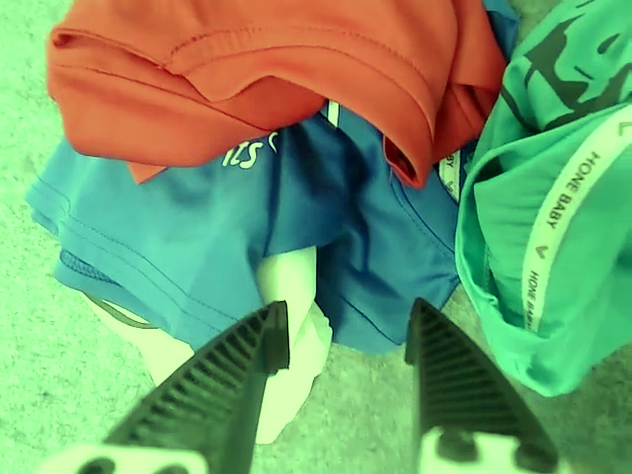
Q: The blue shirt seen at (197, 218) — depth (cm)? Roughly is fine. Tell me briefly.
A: 20 centimeters from the camera.
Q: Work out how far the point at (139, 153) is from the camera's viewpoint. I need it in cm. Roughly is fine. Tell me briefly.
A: 19 centimeters, roughly.
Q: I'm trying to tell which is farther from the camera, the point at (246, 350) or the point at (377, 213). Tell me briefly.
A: the point at (377, 213)
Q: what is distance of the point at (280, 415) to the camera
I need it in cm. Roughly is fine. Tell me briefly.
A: The depth is 25 centimeters.
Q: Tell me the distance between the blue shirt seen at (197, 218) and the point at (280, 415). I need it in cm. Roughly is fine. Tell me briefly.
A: That's roughly 12 centimeters.
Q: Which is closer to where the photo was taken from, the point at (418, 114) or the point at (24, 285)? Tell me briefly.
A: It's the point at (418, 114).
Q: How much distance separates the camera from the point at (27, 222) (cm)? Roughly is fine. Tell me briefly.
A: It's about 30 centimeters away.
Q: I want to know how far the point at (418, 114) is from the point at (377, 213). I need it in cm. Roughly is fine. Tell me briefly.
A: Just about 7 centimeters.
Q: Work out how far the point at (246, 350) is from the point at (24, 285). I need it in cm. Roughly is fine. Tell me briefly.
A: Around 27 centimeters.
